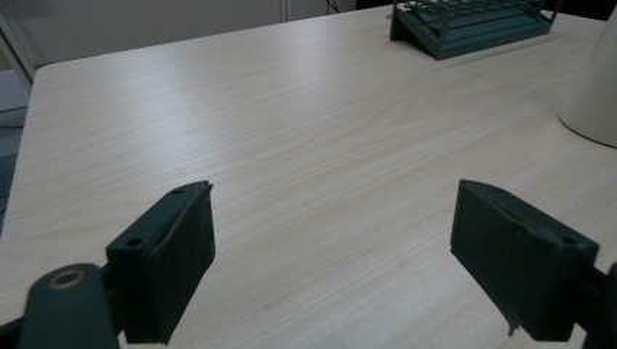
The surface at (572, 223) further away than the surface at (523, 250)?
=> Yes
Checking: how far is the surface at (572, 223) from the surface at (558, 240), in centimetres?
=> 20.8
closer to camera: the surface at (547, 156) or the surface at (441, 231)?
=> surface at (441, 231)
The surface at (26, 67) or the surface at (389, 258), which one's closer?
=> surface at (389, 258)
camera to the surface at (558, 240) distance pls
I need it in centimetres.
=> 6.0
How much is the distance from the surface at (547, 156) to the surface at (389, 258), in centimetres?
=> 19.4
